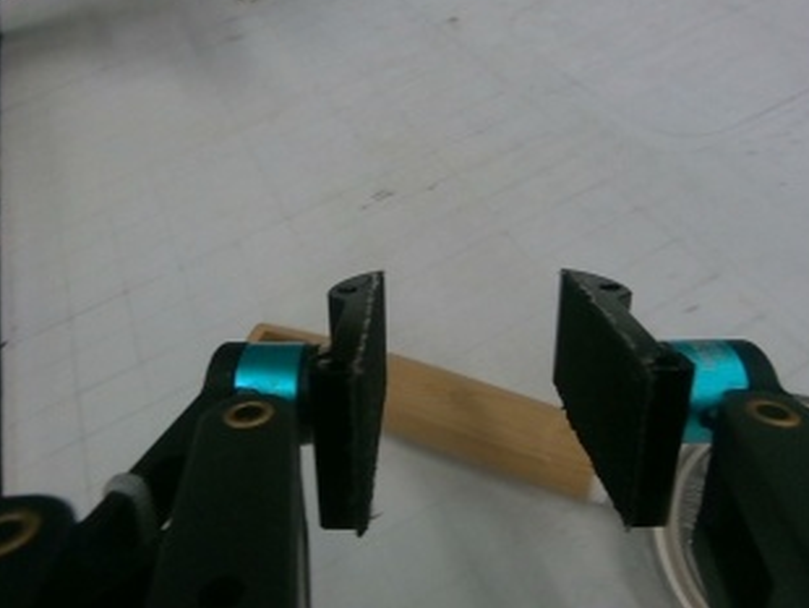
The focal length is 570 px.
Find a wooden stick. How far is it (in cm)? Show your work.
Location: (471, 421)
Edge pixels: (483, 468), (509, 391)
Size in pixels = √((509 − 483)² + (468 − 391)²) = 81 px
Physical size ≈ 2.2 cm
Distance from the camera = focal length × physical size ÷ size in pixels = 570 × 2.2 ÷ 81 = 15.5 cm
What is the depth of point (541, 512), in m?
0.15
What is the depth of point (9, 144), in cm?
31.8
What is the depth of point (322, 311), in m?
0.21
